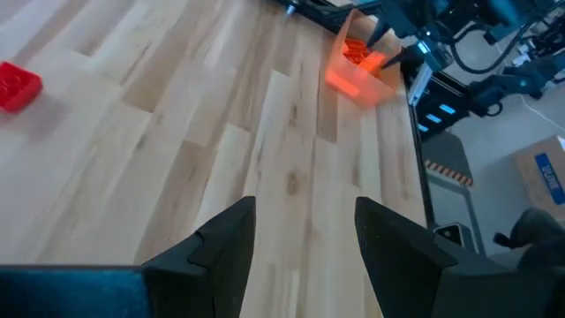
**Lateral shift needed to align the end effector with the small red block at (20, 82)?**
Roughly 0.266 m left for the small red block at (20, 82).

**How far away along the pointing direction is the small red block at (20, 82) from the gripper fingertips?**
Something like 0.186 m.

